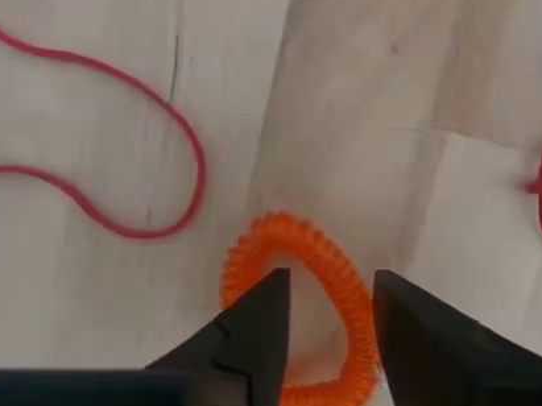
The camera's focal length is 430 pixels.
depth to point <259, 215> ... 12 centimetres
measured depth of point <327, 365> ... 12 centimetres
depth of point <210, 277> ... 12 centimetres
